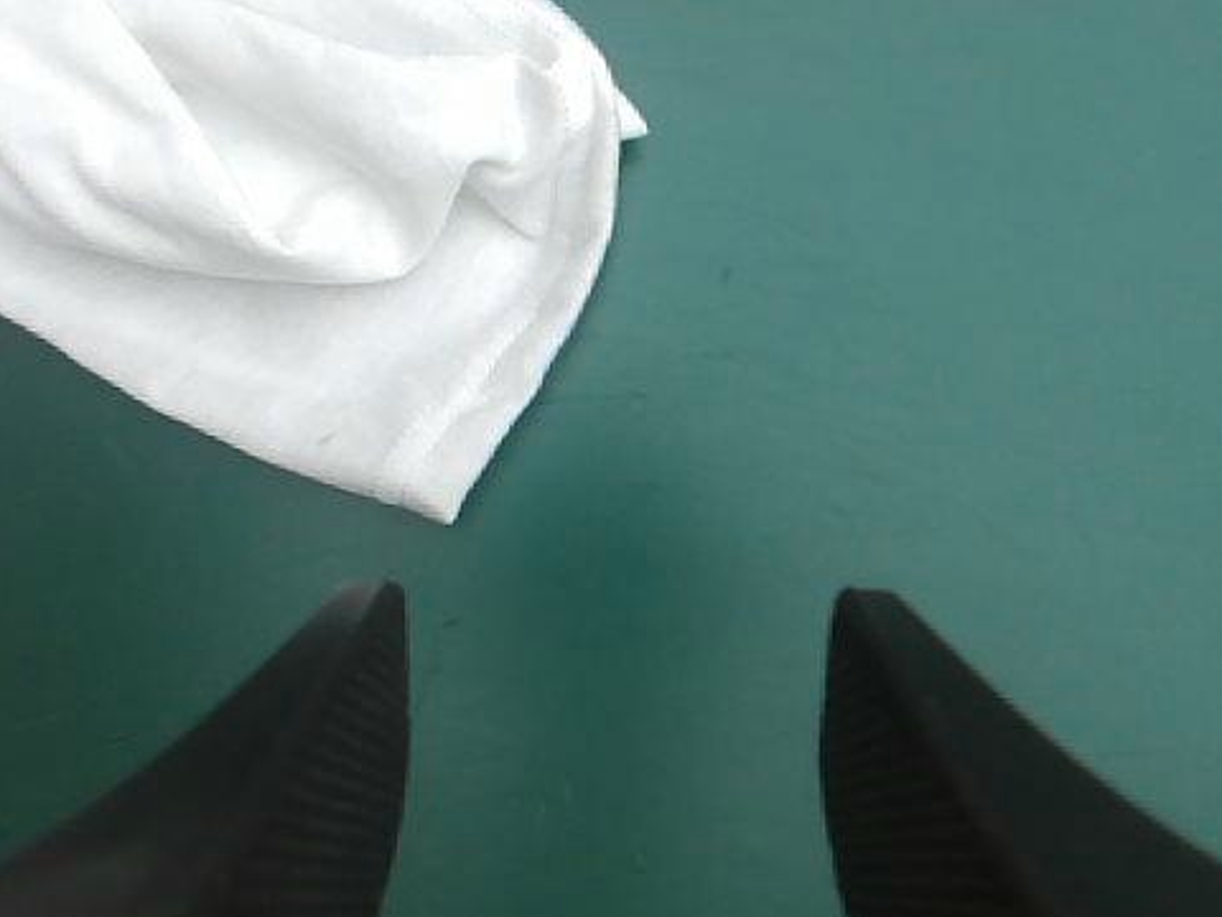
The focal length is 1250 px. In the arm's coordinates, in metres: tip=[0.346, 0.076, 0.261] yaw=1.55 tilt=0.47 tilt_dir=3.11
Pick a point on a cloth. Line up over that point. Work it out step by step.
Cloth: pixel (291, 187)
Where the gripper would land: (600, 564)
Gap right in the picture ≈ -0.076 m
Gap up in the picture ≈ 0.087 m
Picture right, in the arm's axes = (cos(yaw), sin(yaw)) = (cos(1.55), sin(1.55)) = (0.021, 1.000)
Picture up, in the arm's axes = (-sin(yaw), cos(yaw)) = (-1.000, 0.021)
Move = gap right × picture right + gap up × picture up = -0.076 × (0.021, 1.000) + 0.087 × (-1.000, 0.021) = (-0.089, -0.074) m
Goal = tip + move = (0.346, 0.076) + (-0.089, -0.074) = (0.257, 0.002) m
Distance to move = √((-0.089)² + (-0.074)²) = 0.116 m
Lined up before the move (within 0.02 m)? 0.116 ≥ 0.02, so no
